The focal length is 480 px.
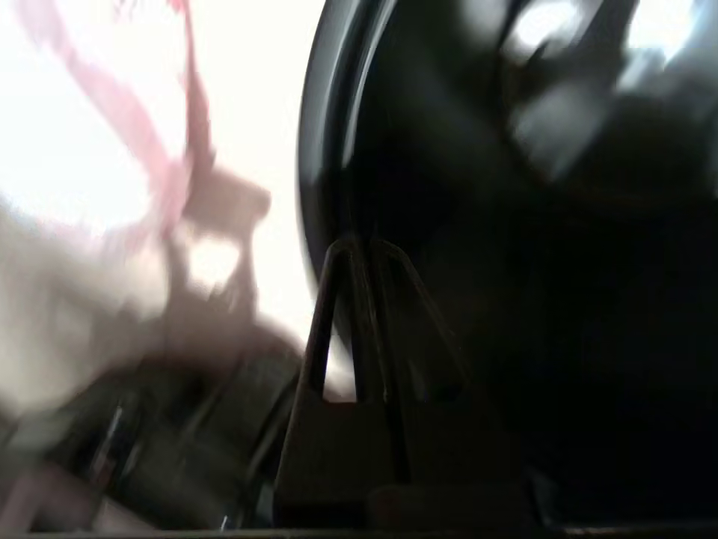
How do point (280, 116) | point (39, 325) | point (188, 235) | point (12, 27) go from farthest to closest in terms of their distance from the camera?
point (39, 325), point (188, 235), point (280, 116), point (12, 27)

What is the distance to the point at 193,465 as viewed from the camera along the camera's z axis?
410mm

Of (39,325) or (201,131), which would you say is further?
(39,325)

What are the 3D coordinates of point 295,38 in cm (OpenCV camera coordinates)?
(-5.2, -18.6, 38.7)

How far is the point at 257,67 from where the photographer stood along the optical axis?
1.345 ft

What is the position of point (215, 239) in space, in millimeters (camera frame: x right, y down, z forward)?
(-160, -33, 524)

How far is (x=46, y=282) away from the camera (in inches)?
26.37

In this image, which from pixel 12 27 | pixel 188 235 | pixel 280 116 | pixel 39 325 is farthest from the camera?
pixel 39 325

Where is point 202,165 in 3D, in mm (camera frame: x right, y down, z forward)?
(-160, -105, 481)

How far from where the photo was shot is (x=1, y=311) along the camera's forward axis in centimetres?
75.0

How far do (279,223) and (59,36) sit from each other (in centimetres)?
23.6

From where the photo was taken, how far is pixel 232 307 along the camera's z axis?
1.861 feet

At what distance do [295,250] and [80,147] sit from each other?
8.48 inches

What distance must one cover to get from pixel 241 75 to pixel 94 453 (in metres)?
0.341

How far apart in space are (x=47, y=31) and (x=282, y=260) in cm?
27.8

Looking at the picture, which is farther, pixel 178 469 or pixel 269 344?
pixel 269 344

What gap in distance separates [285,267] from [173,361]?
0.261m

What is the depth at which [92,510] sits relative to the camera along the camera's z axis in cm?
35.9

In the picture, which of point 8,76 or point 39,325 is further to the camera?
point 39,325

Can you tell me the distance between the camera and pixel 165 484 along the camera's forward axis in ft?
1.256

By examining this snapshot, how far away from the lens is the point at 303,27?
0.382 metres

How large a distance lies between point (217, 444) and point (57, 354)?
0.474m

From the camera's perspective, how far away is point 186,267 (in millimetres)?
561
